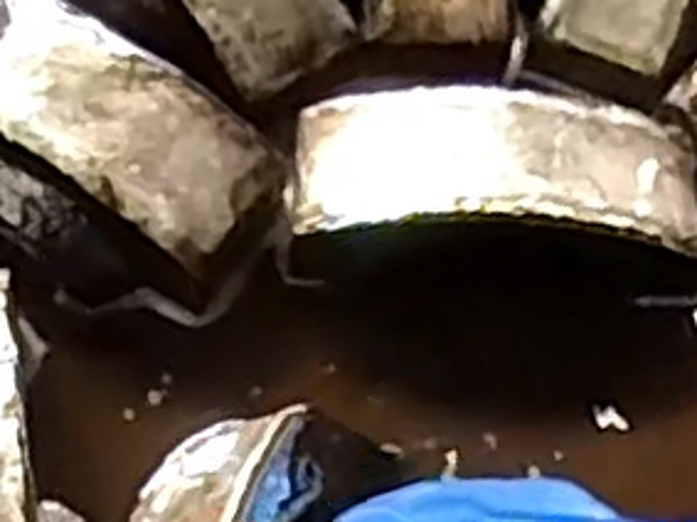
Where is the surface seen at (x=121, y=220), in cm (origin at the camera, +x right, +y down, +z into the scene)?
(-8.2, -1.5, 55.1)

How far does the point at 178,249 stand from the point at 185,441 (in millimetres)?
72

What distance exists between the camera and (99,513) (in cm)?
55.5

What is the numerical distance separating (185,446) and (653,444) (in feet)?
0.581

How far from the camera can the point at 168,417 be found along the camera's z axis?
0.567 metres

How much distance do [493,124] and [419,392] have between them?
10.7 cm

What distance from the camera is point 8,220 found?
573 millimetres

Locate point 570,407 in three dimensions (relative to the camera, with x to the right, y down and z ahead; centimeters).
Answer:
(8.5, 5.6, 57.4)

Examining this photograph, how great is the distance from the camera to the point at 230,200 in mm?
567

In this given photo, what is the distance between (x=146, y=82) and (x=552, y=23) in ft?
0.579

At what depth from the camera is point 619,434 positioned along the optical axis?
0.568 meters

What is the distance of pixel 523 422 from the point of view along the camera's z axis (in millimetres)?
570

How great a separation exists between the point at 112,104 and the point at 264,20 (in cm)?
7.7

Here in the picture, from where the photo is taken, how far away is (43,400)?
22.35 inches

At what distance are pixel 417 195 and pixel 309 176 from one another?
44mm

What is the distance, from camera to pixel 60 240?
0.564m

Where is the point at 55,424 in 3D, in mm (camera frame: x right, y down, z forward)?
(-108, 61, 565)

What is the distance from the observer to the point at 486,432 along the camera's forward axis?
567 millimetres
